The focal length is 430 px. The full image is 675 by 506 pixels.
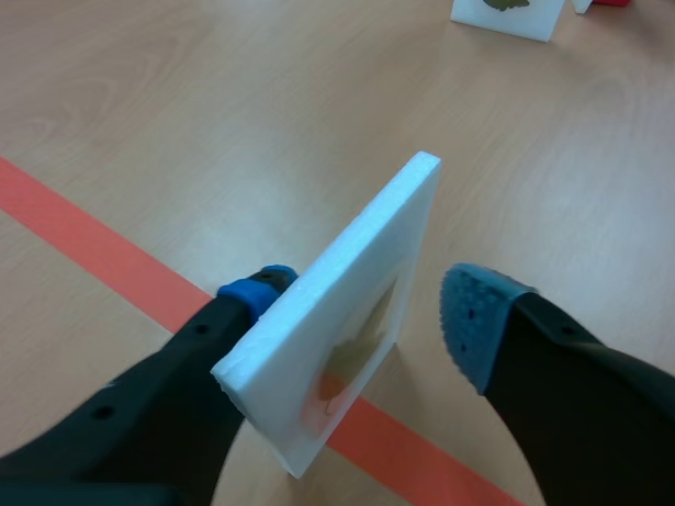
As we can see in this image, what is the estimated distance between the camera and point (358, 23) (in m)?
0.275

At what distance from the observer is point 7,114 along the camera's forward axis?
0.221 m

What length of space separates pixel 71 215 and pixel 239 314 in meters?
0.128

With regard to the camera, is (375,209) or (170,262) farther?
(170,262)

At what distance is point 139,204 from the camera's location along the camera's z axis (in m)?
0.192

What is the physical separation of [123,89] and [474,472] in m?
0.246

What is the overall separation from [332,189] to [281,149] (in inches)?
1.38

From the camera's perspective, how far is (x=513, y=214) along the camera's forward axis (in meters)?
0.196

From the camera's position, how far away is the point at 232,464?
0.446ft

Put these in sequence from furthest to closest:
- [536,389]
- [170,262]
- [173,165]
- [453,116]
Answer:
1. [453,116]
2. [173,165]
3. [170,262]
4. [536,389]

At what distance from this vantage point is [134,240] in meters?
0.182

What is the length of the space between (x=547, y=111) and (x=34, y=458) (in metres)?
0.258

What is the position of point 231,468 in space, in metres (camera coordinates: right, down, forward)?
(-0.034, 0.069, 0.136)

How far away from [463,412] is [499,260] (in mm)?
67

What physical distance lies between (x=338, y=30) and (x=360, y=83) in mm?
54

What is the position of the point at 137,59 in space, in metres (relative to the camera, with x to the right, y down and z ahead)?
(-0.115, -0.111, 0.249)

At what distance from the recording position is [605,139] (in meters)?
0.225

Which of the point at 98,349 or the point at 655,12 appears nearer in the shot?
the point at 98,349

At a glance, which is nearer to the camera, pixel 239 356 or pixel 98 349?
pixel 239 356

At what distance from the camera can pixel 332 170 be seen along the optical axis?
0.676ft

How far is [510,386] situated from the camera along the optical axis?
10.8 centimetres

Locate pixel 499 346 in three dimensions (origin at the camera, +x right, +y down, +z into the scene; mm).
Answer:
(42, 24, 111)

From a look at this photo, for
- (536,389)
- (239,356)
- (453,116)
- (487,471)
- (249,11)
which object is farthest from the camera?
(249,11)
